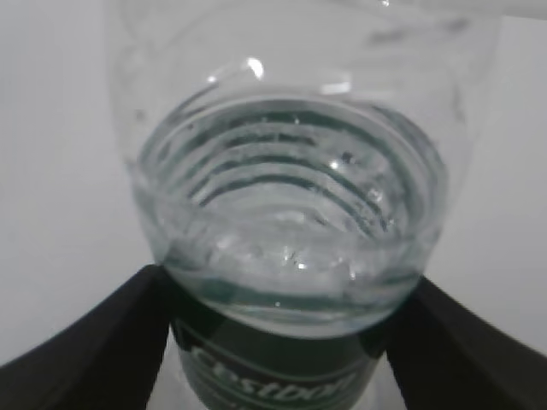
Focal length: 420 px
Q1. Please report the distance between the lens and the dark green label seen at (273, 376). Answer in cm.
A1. ~7.9 centimeters.

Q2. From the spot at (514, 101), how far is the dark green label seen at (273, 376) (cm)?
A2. ~25.5 centimeters.

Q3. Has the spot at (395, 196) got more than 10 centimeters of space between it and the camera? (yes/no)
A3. Yes.

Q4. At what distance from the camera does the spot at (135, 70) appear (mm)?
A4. ~287 millimeters.

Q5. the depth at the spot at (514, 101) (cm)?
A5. ~26.4 centimeters.

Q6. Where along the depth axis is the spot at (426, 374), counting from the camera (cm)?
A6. ~9.1 centimeters.

